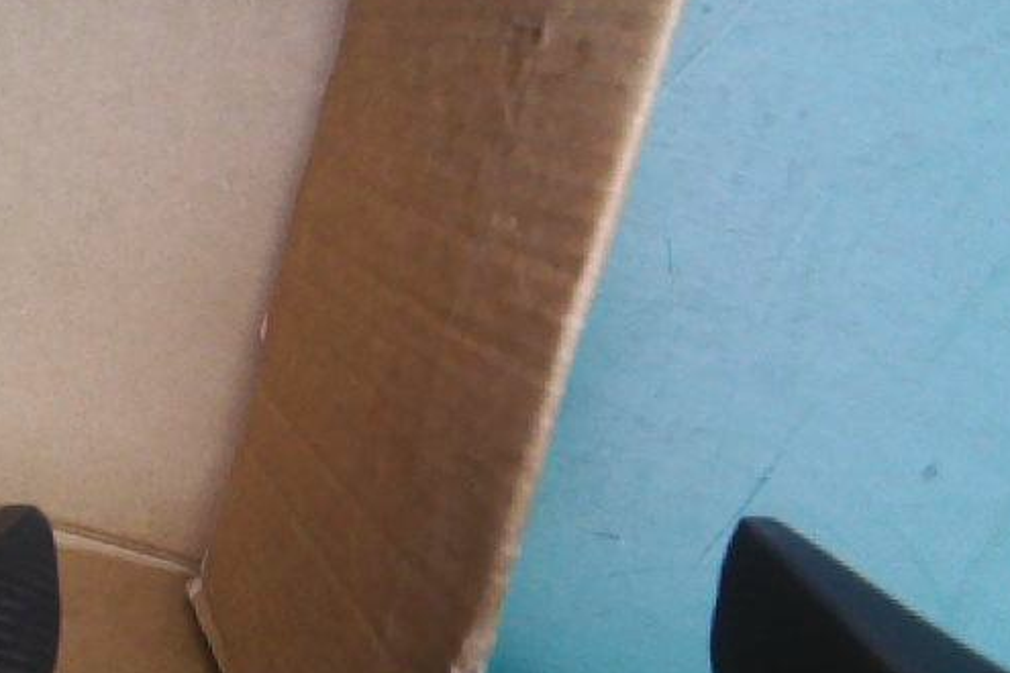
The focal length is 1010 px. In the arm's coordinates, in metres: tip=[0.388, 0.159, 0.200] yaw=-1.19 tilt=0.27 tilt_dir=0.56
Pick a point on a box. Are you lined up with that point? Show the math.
Box: at (23, 119)
Spot straight below the gripper: (406, 410)
Gap right in the image: about -0.088 m
Gap up in the image: about 0.064 m
Image right, in the arm's axes = (cos(yaw), sin(yaw)) = (cos(-1.19), sin(-1.19)) = (0.372, -0.928)
Image up, in the arm's axes = (-sin(yaw), cos(yaw)) = (0.928, 0.372)
Move = gap right * image right + gap up * image up = -0.088 * (0.372, -0.928) + 0.064 * (0.928, 0.372) = (0.027, 0.105) m
Target = tip + move = (0.388, 0.159) + (0.027, 0.105) = (0.415, 0.264) m
Length of the move = sqrt(0.027^2 + 0.105^2) = 0.108 m
Lined up (within 0.02 m)? 0.108 >= 0.02, so no
